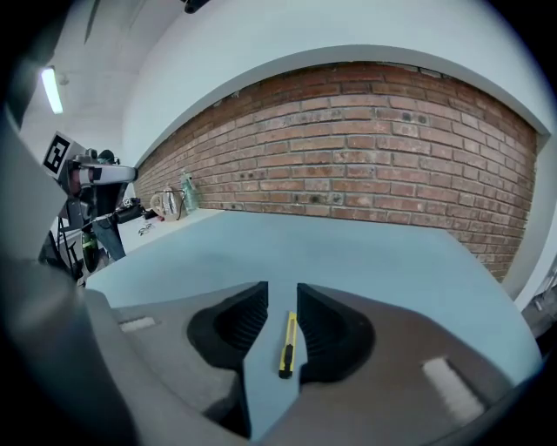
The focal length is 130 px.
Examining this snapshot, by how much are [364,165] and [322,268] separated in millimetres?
418

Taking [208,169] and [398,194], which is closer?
[398,194]

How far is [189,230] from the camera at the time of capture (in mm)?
531

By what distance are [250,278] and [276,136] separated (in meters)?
0.569

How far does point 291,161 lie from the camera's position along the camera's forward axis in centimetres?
54.5

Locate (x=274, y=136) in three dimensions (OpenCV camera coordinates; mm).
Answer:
(-33, -383, 532)

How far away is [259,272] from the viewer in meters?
0.287

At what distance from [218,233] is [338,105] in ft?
2.262

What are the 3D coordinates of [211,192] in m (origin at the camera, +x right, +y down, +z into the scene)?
(-0.473, -0.198, 0.818)

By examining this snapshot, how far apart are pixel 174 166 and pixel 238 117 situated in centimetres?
82.4

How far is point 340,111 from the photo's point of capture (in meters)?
0.392

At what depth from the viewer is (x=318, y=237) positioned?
41.4 cm

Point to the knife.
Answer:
(286, 344)

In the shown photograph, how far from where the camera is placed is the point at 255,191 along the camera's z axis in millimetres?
673

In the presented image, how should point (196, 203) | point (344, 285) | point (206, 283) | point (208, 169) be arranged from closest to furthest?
point (344, 285)
point (206, 283)
point (208, 169)
point (196, 203)

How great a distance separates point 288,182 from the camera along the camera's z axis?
0.583 m

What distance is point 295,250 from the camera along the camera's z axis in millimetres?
359

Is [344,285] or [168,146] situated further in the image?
[168,146]
